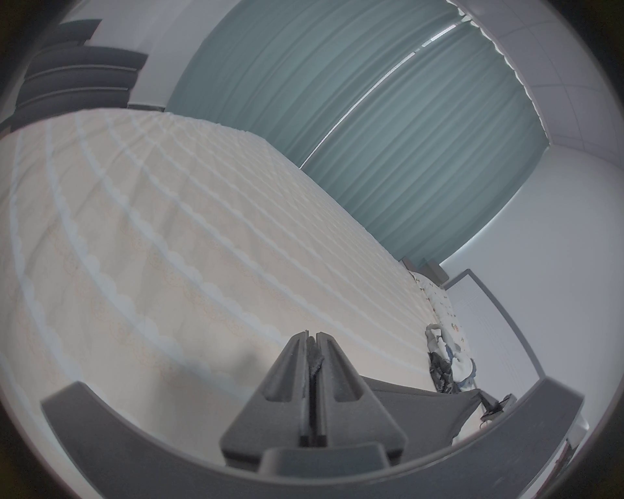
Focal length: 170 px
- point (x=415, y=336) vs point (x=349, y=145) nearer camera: point (x=415, y=336)
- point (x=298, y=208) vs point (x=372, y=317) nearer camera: point (x=372, y=317)
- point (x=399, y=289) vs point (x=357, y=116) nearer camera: point (x=399, y=289)
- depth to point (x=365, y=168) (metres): 1.298
